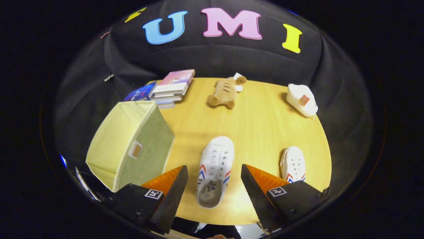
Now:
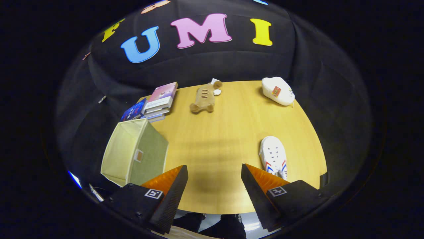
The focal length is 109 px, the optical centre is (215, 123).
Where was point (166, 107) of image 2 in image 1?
[178, 94]
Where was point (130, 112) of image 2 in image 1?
[135, 94]
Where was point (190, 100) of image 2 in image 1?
[206, 92]
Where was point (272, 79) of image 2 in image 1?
[299, 87]
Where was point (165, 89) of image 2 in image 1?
[180, 74]
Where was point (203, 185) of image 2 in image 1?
hidden
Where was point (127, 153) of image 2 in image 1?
[122, 141]
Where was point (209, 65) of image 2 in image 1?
[232, 59]
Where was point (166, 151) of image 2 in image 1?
[170, 146]
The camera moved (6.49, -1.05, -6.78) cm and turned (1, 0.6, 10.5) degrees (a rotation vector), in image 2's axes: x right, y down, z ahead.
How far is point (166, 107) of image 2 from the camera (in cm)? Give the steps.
Match in image 1: (178, 94)
Lens distortion: too large to triangulate
Depth by eye ≈ 49.8 cm
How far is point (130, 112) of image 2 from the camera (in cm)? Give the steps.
Match in image 1: (135, 94)
Lens distortion: too large to triangulate
Depth by eye ≈ 57.0 cm
